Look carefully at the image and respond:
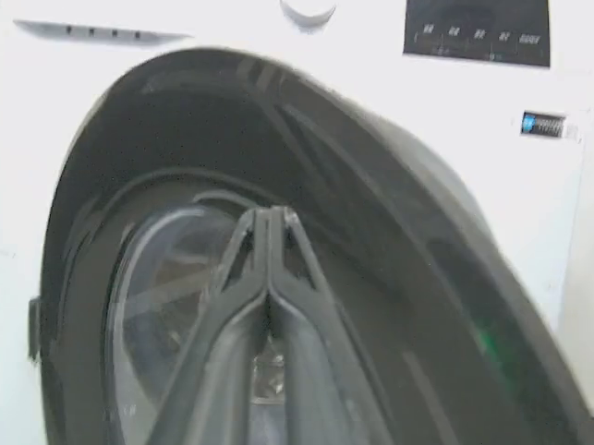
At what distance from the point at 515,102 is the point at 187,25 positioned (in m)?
0.33

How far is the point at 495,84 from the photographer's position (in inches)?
17.55

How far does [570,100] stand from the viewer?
0.45 m

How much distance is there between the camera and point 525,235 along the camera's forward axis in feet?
1.55

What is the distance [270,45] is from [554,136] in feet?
0.98

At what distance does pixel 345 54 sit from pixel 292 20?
61mm

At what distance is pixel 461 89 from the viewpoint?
1.459 ft

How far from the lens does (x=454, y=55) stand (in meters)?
0.44

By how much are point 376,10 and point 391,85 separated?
2.91 inches

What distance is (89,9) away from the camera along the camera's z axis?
40.4 cm

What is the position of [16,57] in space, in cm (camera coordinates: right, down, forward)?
(-26.6, -15.6, 40.6)

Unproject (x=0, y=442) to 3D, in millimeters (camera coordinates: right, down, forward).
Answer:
(-315, 235, 475)

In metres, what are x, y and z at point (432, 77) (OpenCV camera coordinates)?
(0.133, -0.143, 0.442)

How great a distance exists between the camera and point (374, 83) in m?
0.44

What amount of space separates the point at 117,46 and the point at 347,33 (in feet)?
0.72

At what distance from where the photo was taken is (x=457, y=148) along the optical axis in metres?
0.45

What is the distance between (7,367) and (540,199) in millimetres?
572

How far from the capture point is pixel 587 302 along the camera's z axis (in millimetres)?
1088
